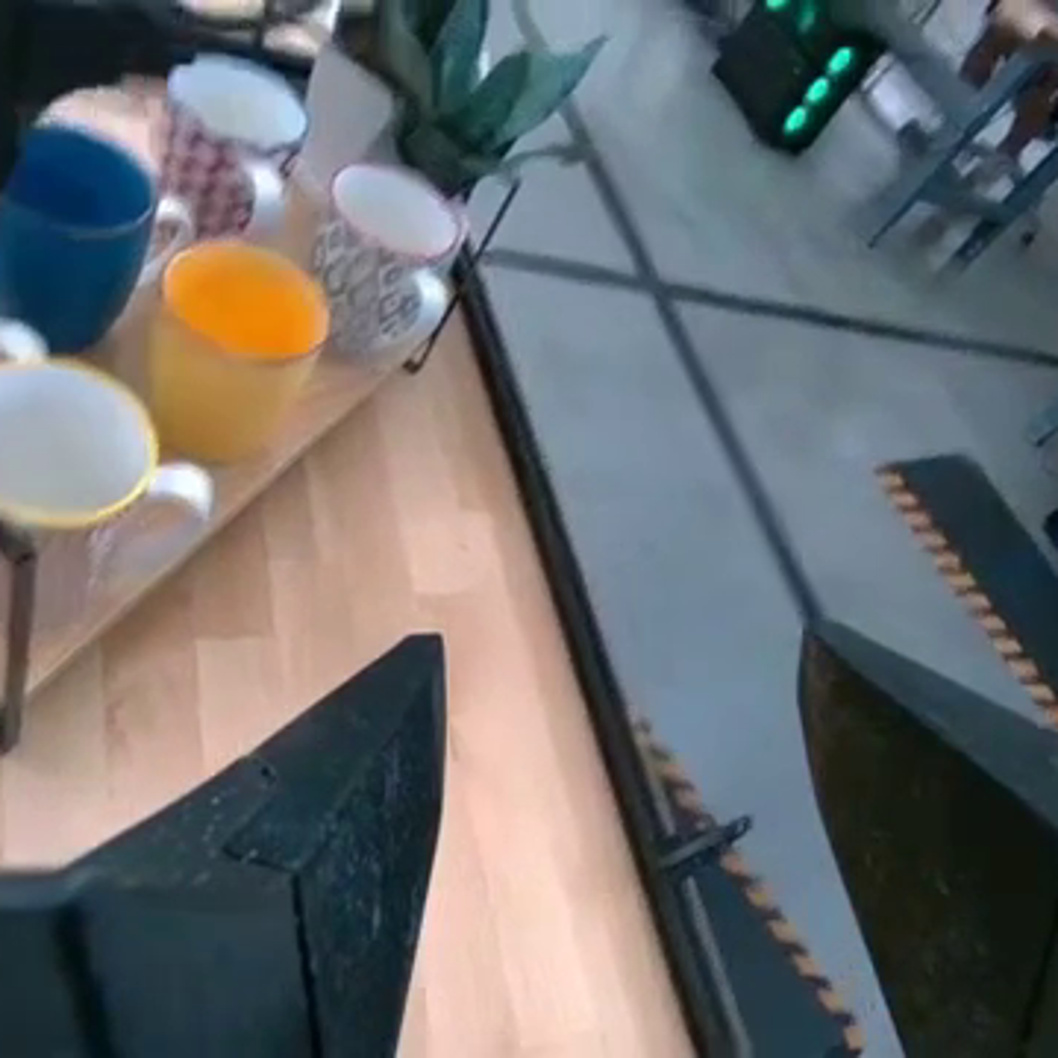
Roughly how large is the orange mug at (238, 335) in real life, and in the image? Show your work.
Real size ≈ 11.7 cm
Edges: (212, 459), (257, 247)
Apparent size = √((257 − 212)² + (459 − 247)²) = 217 px
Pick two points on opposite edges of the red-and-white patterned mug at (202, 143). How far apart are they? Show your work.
Real size ≈ 7.7 cm
Edges: (157, 134), (286, 162)
Apparent size = √((286 − 157)² + (162 − 134)²) = 132 px
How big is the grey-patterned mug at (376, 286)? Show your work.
Real size ≈ 11.6 cm
Edges: (358, 353), (409, 172)
Apparent size = √((409 − 358)² + (353 − 172)²) = 188 px
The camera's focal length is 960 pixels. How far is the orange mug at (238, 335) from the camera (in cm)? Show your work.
Distance = focal length × real size ÷ apparent size = 960 × 11.7 ÷ 217 = 51.8 cm
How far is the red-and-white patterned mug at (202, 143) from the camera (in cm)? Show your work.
Distance = focal length × real size ÷ apparent size = 960 × 7.7 ÷ 132 = 56.0 cm
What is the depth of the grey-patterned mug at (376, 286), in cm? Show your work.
Distance = focal length × real size ÷ apparent size = 960 × 11.6 ÷ 188 = 59.2 cm
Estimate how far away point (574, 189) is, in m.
2.518
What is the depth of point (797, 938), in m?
1.515
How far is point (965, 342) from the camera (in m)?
2.999
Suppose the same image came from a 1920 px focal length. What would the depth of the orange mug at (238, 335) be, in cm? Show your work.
Distance = focal length × real size ÷ apparent size = 1920 × 11.7 ÷ 217 = 103.5 cm
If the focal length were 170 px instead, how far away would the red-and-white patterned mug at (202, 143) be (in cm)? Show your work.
Distance = focal length × real size ÷ apparent size = 170 × 7.7 ÷ 132 = 9.9 cm
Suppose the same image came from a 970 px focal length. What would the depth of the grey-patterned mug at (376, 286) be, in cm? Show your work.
Distance = focal length × real size ÷ apparent size = 970 × 11.6 ÷ 188 = 59.9 cm
